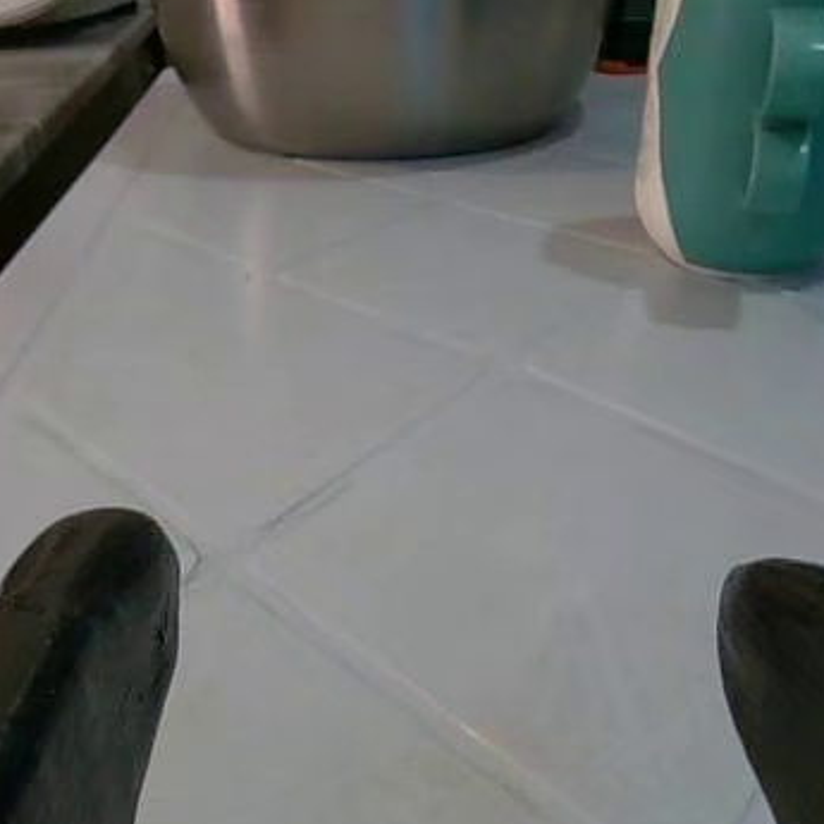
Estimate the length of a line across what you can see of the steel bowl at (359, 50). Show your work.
True span ~ 21.2 cm
Endpoints: (168, 50), (595, 50)
Span in pixels = 595 - 168 = 427 px
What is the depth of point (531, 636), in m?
0.184
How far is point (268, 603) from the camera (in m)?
0.192
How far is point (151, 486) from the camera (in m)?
0.228
